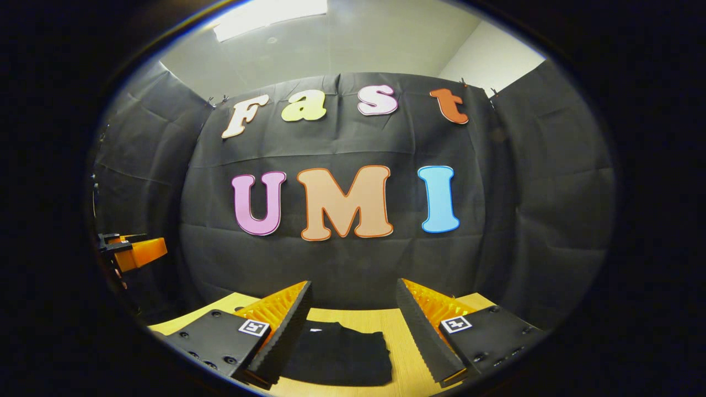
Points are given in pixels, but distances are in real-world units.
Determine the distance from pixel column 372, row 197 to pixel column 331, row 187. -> 0.152 m
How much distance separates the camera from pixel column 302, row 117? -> 0.735 m
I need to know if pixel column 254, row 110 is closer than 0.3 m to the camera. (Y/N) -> N
